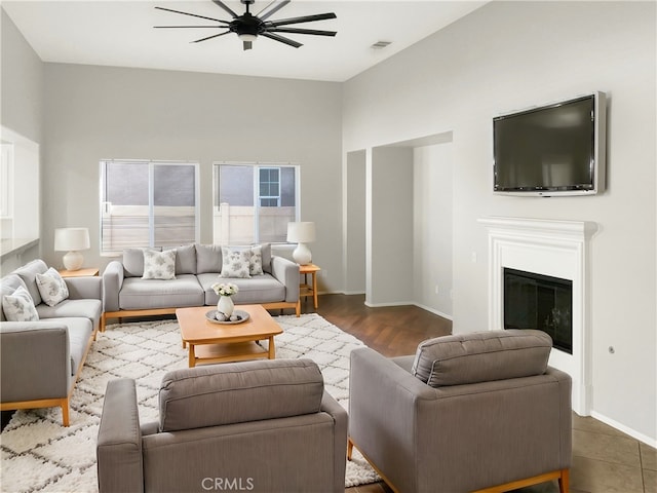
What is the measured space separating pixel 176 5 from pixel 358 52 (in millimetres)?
2380

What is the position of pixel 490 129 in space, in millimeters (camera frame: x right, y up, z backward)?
(1446, 1042, -4980)

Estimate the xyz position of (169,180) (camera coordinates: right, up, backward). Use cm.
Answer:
(-222, 92, -778)

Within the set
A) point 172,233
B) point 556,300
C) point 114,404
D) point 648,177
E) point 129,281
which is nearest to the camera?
point 114,404

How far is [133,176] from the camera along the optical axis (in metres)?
7.62

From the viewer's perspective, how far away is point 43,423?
11.7 ft

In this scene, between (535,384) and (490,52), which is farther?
(490,52)

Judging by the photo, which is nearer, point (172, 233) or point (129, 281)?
point (129, 281)

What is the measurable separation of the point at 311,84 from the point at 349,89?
576 millimetres

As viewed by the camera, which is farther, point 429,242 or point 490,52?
point 429,242

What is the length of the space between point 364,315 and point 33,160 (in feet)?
14.7

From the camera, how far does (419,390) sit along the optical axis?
94.3 inches

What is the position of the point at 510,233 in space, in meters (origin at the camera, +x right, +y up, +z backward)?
(1.50, 0.11, -4.57)

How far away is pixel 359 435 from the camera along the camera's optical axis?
289 centimetres

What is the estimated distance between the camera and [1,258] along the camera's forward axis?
208 inches

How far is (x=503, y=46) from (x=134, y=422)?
4226 millimetres

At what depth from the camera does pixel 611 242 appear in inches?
144

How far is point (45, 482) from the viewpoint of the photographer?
2830 millimetres

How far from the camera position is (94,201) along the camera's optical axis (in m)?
7.38

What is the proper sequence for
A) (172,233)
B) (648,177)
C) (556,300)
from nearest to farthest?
(648,177) → (556,300) → (172,233)

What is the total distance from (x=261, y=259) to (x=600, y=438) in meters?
4.74

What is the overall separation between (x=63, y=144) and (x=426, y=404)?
652cm

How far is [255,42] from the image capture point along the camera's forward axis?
6309 millimetres
